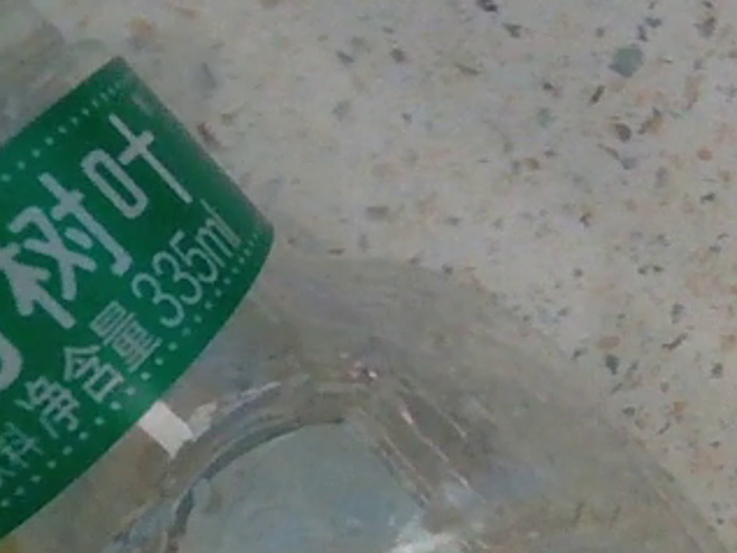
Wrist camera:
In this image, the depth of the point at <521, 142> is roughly 0.122 m.
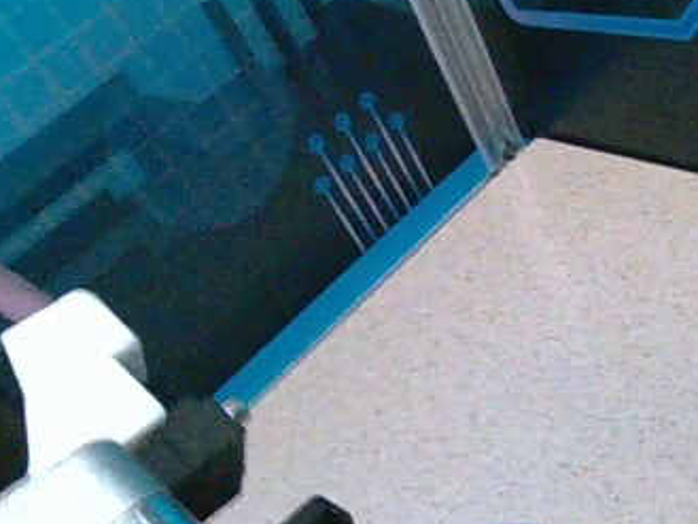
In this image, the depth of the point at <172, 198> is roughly 0.803 m.
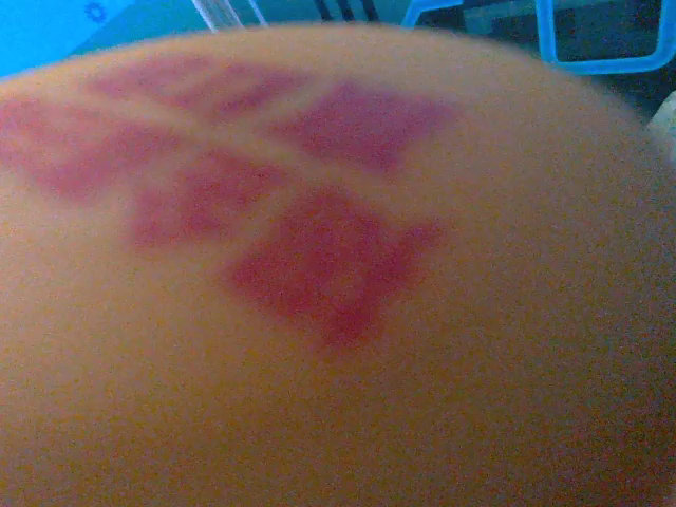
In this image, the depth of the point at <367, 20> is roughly 0.604 m.
